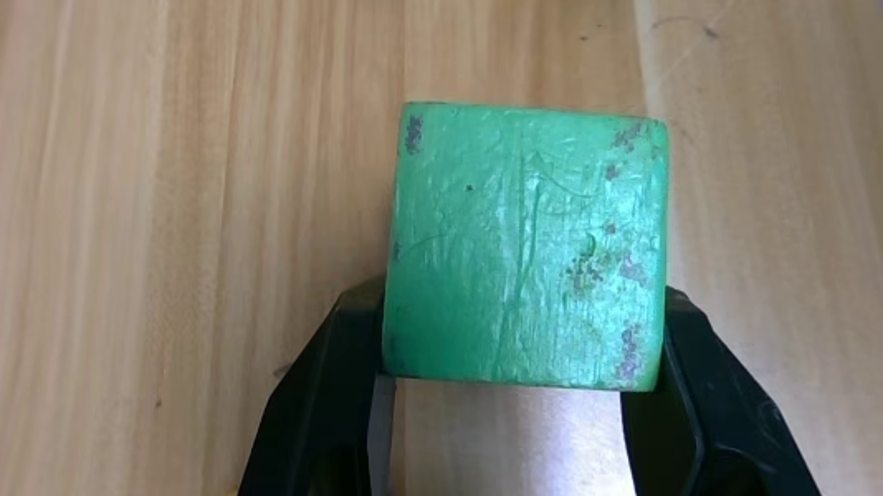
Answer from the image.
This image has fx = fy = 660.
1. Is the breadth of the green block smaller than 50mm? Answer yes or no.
yes
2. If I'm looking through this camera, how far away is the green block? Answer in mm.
about 90mm
